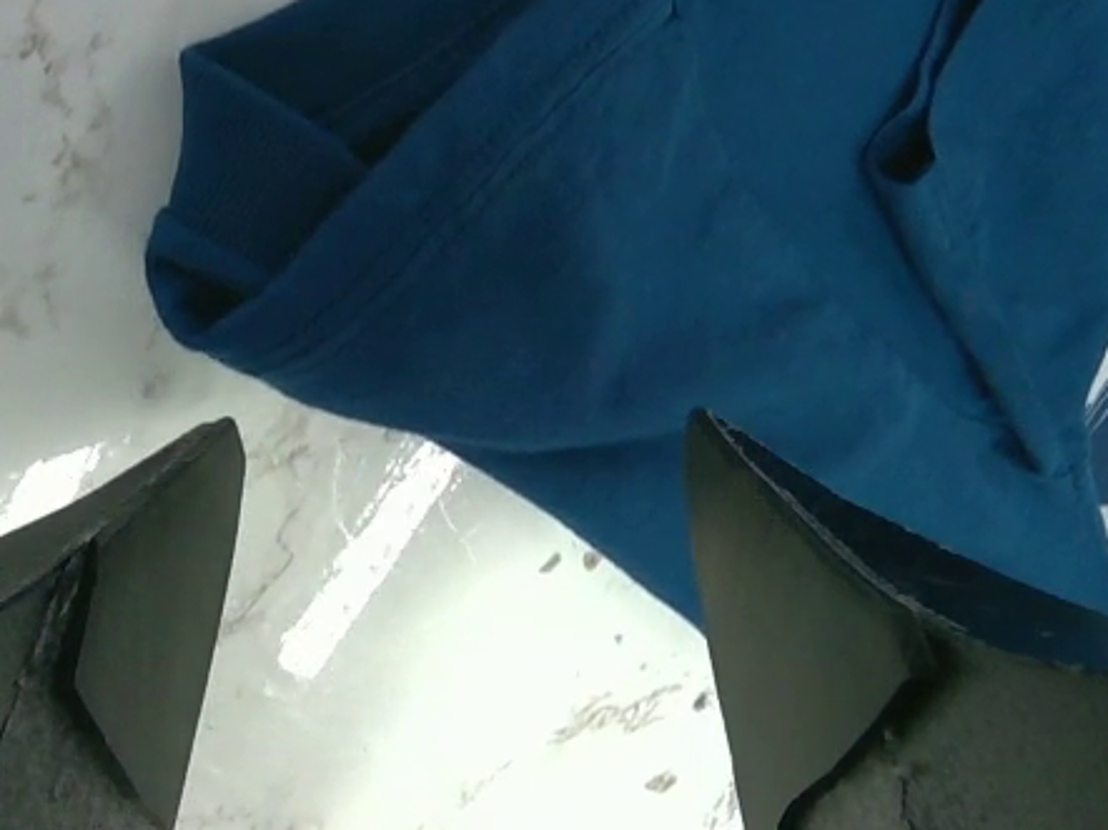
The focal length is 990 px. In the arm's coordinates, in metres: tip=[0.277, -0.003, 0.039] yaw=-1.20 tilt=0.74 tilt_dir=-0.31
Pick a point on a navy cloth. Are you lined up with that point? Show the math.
Navy cloth: pixel (808, 99)
Spot straight below the gripper: (394, 396)
Error right in the image ≈ 0.092 m
Error up in the image ≈ 0.045 m
Image right, in the arm's axes = (cos(yaw), sin(yaw)) = (cos(-1.20), sin(-1.20)) = (0.362, -0.932)
Image up, in the arm's axes = (-sin(yaw), cos(yaw)) = (0.932, 0.362)
Move = error right × image right + error up × image up = 0.092 × (0.362, -0.932) + 0.045 × (0.932, 0.362) = (0.075, -0.069) m
Goal = tip + move = (0.277, -0.003) + (0.075, -0.069) = (0.352, -0.072) m
Distance to move = √(0.075² + (-0.069)²) = 0.102 m
Lined up (within 0.02 m)? 0.102 ≥ 0.02, so no
